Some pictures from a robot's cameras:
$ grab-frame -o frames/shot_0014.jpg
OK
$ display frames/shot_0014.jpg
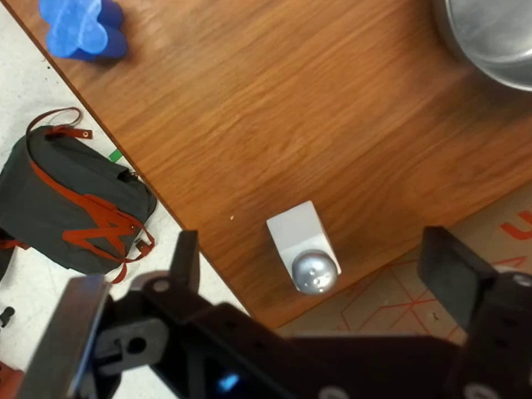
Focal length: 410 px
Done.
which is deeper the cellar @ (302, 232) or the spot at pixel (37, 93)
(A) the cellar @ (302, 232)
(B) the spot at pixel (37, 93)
B
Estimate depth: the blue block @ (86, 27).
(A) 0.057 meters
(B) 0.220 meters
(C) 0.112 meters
B
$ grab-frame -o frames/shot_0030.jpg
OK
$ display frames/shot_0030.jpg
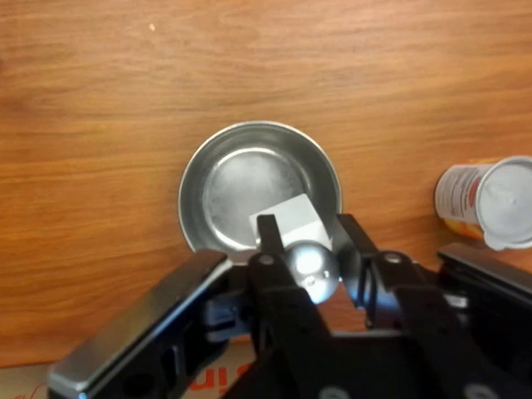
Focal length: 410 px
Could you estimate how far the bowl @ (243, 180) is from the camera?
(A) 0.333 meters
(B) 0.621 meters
A
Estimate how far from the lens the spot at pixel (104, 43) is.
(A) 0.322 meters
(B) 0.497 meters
A
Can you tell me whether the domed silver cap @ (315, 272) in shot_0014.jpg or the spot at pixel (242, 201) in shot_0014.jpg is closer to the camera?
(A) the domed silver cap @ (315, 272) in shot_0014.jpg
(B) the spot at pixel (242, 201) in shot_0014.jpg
A
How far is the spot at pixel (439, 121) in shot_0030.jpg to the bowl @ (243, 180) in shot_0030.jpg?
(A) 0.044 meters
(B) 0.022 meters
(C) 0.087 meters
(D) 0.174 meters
D
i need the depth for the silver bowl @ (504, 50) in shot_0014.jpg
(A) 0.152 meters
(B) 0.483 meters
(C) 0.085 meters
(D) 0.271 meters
D
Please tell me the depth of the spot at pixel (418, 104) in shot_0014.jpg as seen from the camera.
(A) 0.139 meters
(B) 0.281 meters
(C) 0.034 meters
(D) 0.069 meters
B
